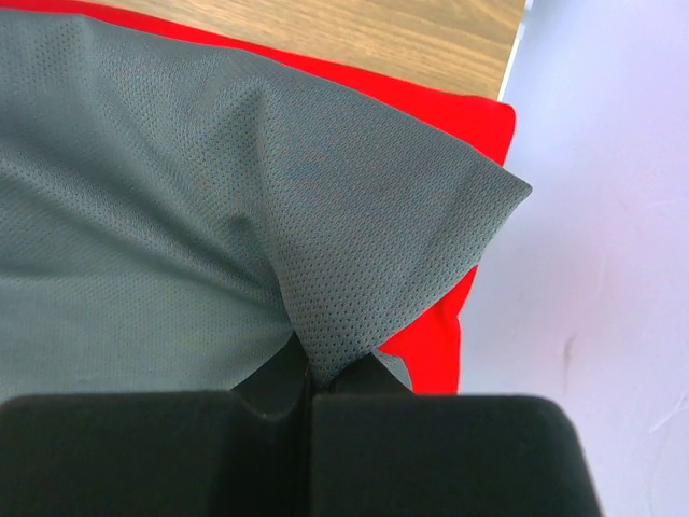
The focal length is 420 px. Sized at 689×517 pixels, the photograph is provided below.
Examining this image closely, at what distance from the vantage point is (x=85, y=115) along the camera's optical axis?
5.19 inches

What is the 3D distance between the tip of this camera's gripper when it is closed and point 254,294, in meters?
0.032

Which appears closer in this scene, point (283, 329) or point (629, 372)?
point (283, 329)

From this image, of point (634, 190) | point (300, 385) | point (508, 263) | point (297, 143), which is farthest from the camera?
point (508, 263)

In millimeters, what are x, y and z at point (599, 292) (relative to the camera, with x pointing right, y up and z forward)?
(145, -18, 241)

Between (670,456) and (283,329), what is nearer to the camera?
(283,329)

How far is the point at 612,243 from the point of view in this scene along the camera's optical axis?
238 millimetres

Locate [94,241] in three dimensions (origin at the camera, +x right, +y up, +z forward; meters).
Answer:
(-0.088, 0.007, 0.146)

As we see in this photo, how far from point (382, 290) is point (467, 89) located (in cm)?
19.8

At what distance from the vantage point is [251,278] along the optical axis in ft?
0.519

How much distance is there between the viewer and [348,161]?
12.5 centimetres

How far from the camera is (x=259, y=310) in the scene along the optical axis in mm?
166

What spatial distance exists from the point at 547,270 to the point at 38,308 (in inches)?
10.55

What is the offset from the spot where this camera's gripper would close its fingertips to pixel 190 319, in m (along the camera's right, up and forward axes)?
(-0.055, -0.003, 0.014)

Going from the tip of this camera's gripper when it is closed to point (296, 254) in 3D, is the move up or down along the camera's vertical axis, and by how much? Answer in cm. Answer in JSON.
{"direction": "up", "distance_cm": 2.1}

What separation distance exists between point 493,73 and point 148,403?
0.278 m

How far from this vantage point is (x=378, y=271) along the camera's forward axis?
103 mm

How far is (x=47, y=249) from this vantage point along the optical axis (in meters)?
0.145

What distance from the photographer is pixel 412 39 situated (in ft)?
0.745

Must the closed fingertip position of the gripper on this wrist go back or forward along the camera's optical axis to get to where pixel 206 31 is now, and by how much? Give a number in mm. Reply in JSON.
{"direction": "forward", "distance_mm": 30}

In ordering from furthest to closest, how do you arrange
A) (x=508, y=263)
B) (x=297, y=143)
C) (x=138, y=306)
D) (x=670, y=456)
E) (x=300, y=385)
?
(x=508, y=263)
(x=670, y=456)
(x=138, y=306)
(x=297, y=143)
(x=300, y=385)

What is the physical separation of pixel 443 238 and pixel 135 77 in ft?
0.360

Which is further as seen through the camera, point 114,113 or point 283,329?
point 283,329

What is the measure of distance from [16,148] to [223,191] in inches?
2.62

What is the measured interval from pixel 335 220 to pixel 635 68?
0.759 ft

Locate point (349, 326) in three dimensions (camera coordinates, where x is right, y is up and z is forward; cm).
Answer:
(0.0, -1.5, 9.9)

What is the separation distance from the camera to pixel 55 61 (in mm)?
129
